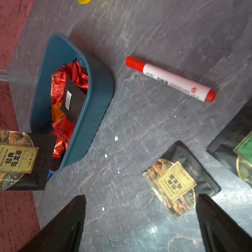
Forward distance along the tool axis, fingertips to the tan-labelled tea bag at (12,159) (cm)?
Approximately 9.2 cm.
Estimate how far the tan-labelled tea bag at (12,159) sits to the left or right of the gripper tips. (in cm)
Best guess: 17.9 cm left.
